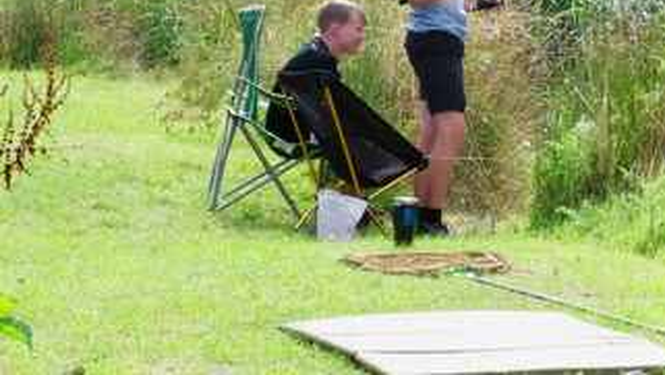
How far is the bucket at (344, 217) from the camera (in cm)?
1700.2
